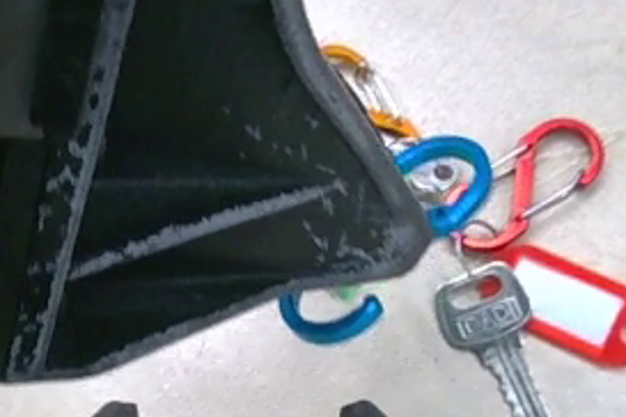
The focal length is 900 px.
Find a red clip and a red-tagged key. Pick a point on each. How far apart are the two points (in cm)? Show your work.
Red clip: at (521, 161), depth ≈ 25.7 cm
Red-tagged key: at (592, 317), depth ≈ 24.5 cm
Difference across the image ≈ 4.7 cm
Depth difference = 25.7 - 24.5 = 1.2 cm
Total distance = √(difference across the image² + depth difference²) = √(4.7² + 1.2²) = 4.9 cm
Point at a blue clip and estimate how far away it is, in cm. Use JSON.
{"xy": [482, 186], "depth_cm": 25.7}
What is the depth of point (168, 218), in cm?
12.4
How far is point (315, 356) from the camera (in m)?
0.257
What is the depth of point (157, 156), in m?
0.123
